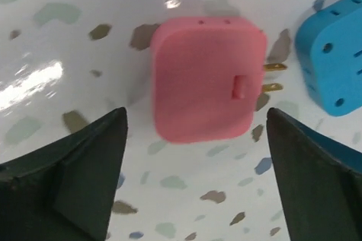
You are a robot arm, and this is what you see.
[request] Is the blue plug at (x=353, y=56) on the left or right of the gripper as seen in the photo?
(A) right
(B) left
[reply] A
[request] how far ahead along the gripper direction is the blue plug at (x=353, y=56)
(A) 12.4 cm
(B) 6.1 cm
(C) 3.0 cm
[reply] C
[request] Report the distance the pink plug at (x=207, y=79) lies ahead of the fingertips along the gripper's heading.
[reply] 1.0 cm
